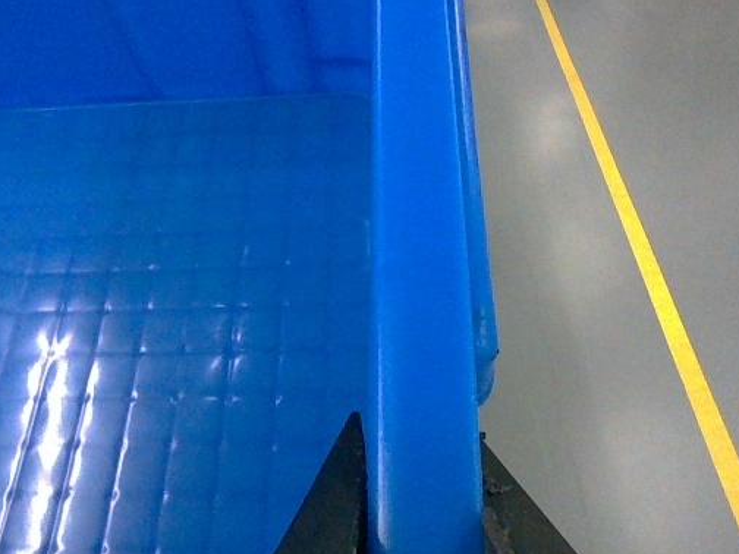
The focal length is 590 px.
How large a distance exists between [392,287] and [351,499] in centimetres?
3.2

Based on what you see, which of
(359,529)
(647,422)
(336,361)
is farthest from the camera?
(647,422)

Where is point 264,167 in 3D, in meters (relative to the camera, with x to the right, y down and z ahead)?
(-0.053, -0.055, 0.296)

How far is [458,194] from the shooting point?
0.321ft

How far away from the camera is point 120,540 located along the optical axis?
0.222 meters

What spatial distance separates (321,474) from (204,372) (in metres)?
0.185

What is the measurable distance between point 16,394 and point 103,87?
0.538ft

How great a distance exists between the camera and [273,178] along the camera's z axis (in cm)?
29.4

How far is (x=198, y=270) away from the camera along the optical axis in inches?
10.91

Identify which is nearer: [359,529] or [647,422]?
[359,529]

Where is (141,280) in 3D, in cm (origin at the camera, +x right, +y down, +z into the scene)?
(-10.9, 0.2, 27.7)

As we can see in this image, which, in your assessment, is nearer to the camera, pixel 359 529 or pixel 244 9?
pixel 359 529

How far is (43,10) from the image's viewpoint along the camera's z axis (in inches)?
11.18

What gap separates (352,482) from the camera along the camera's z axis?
7.7 cm

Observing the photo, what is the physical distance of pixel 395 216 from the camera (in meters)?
0.096

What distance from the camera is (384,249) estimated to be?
0.093m

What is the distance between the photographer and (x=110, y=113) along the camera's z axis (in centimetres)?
31.2

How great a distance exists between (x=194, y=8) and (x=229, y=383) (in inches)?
6.96

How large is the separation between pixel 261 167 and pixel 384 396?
232 millimetres

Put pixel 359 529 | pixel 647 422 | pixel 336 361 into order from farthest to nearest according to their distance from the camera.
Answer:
pixel 647 422
pixel 336 361
pixel 359 529

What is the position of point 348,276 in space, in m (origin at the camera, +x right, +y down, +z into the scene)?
(-0.010, 0.000, 0.275)

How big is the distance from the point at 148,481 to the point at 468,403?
0.193 metres
